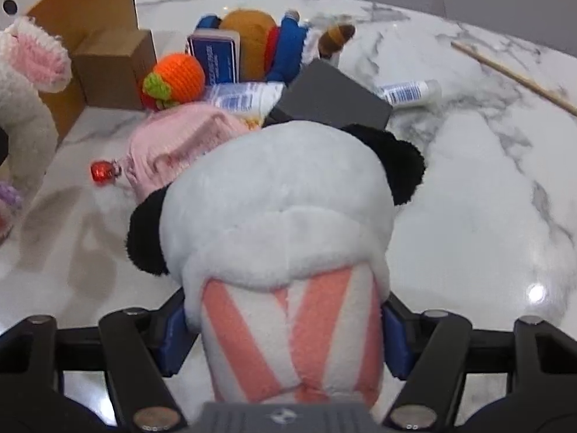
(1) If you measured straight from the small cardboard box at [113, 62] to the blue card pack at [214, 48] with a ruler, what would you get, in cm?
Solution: 8.2 centimetres
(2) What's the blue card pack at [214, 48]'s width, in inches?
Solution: 1.4 inches
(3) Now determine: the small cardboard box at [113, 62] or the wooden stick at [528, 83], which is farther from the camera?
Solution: The wooden stick
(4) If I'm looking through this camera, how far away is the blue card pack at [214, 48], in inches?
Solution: 13.2 inches
